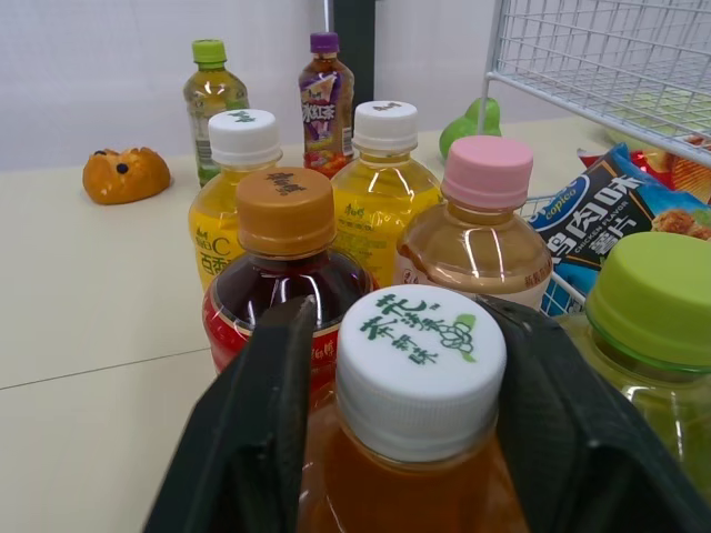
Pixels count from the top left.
How much is the width of the white cap at pixel 420,349?
A. 3 cm
B. 5 cm
Answer:
A
Tell me which of the pink cap at pixel 487,172 and the white cap at pixel 420,349 is more distant from the lens.
A. the pink cap
B. the white cap
Answer:
A
What width must the gripper clear to close on the pink cap at pixel 487,172?
A. 1 cm
B. 3 cm
Answer:
B
